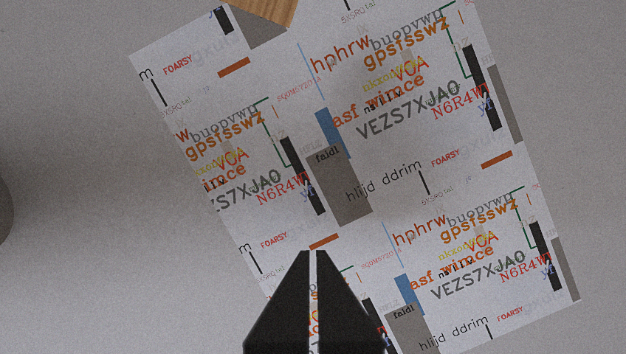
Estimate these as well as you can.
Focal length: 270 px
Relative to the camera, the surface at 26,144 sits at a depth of 18 cm.
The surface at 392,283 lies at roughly 20 cm from the camera.
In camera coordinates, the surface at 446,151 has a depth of 19 cm.
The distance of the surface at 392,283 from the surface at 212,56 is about 20 cm.
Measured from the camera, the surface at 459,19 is 17 cm away.
